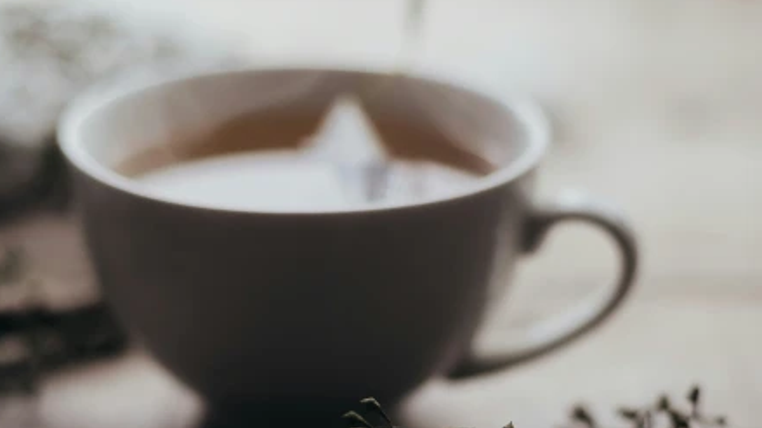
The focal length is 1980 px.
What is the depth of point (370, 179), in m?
0.425
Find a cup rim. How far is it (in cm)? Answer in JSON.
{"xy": [176, 78], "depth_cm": 43.5}
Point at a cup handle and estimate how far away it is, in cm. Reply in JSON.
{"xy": [573, 312], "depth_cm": 42.2}
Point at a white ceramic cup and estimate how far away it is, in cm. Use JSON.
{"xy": [320, 265], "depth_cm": 37.4}
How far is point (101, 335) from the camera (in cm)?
45.7
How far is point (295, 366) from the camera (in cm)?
38.5
